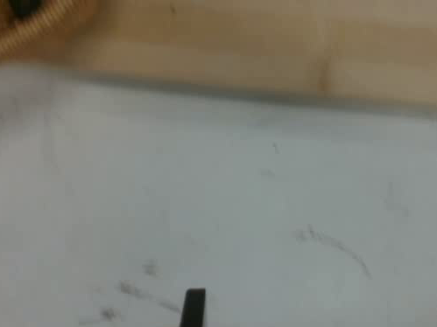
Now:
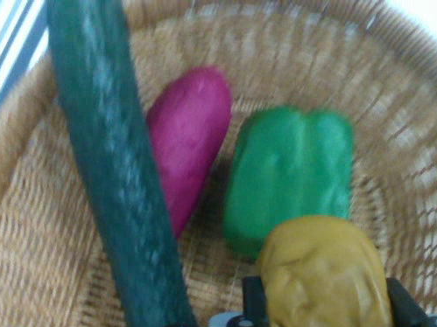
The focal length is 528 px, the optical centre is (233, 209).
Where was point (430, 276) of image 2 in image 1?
out of view
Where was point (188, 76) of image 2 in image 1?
out of view
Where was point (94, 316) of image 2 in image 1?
out of view
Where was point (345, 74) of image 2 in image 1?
out of view
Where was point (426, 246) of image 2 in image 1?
out of view
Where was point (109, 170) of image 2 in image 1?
out of view
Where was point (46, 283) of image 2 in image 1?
out of view
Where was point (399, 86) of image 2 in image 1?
out of view
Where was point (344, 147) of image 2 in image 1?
out of view
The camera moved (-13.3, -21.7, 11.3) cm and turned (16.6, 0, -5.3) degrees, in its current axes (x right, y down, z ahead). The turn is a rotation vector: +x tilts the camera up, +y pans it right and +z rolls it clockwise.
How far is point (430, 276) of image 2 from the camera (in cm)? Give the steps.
In image 1: out of view, so can't triangulate
Depth: about 28.3 cm
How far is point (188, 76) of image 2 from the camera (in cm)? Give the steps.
In image 1: out of view, so can't triangulate
Depth: about 31.2 cm
